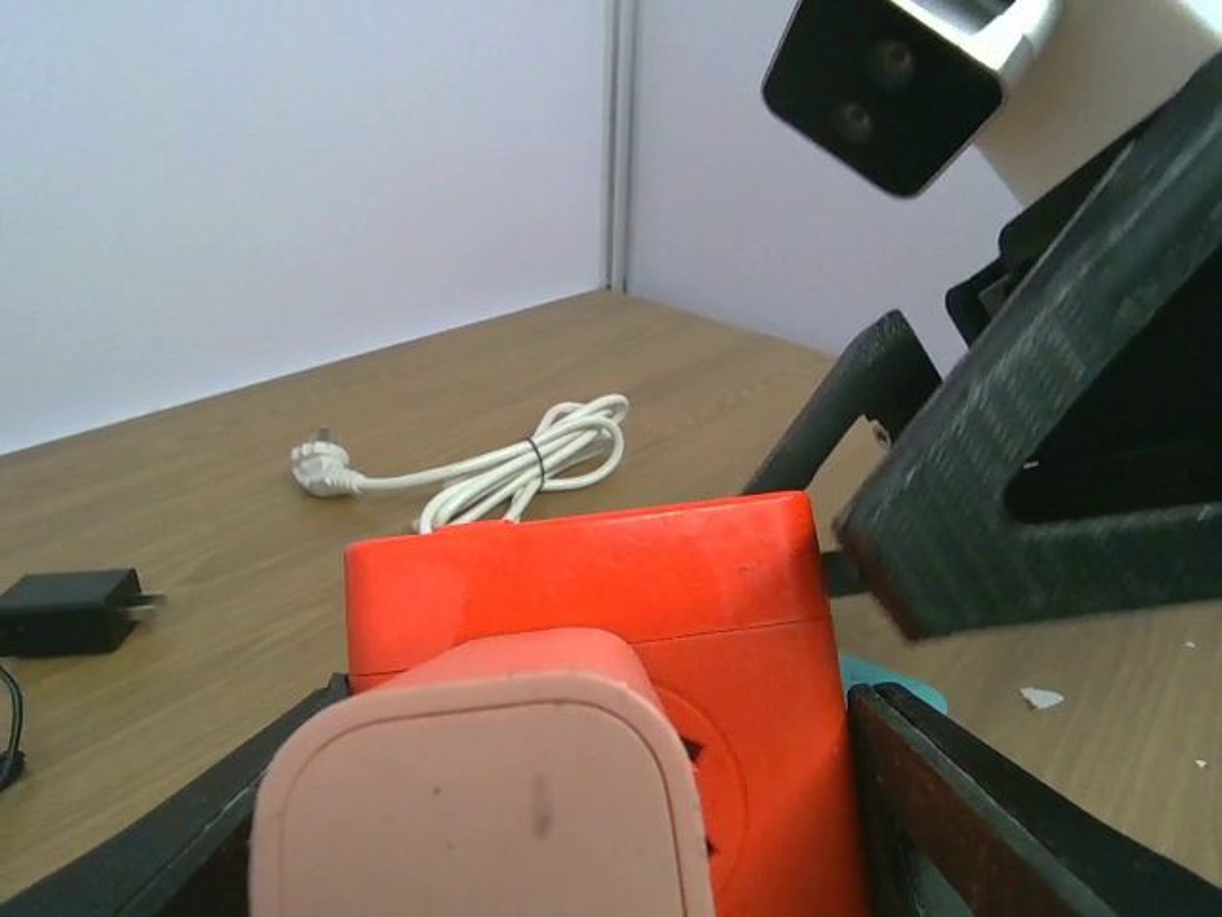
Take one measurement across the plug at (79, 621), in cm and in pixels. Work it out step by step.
Actual span ≈ 3.9 cm
Edges: (76, 571), (81, 653)
Apparent span = sqrt((81 - 76)^2 + (653 - 571)^2) = 82 px
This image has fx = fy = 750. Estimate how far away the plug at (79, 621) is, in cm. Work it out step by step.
Depth = focal length * actual span / apparent span = 750 * 3.9 / 82 = 35.7 cm
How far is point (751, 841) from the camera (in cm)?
8.4
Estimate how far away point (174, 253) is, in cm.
55.8
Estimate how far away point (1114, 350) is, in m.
0.08
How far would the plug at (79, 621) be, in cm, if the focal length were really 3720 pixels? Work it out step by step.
Depth = focal length * actual span / apparent span = 3720 * 3.9 / 82 = 176.9 cm
